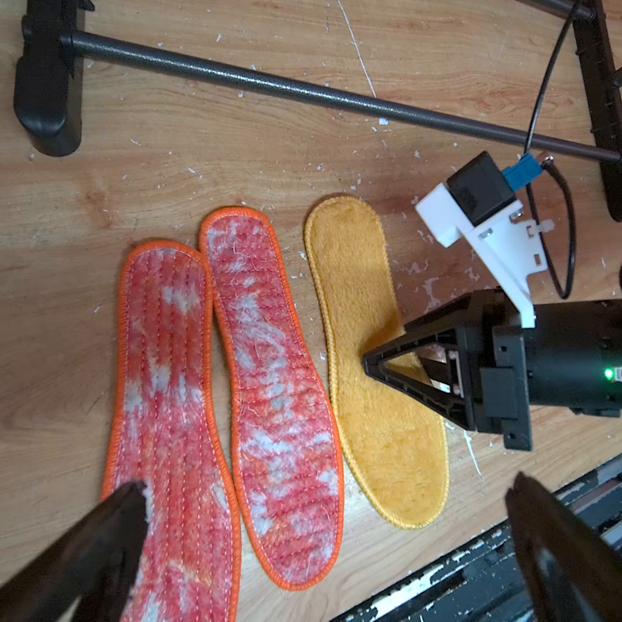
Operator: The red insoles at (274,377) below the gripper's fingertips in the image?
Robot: nope
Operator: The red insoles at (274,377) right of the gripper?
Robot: nope
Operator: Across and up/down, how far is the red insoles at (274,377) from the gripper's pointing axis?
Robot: left 1.1 inches and down 2.6 inches
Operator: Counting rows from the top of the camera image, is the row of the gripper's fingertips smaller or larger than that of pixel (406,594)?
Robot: smaller
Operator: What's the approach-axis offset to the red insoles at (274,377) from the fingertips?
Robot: 5.2 inches
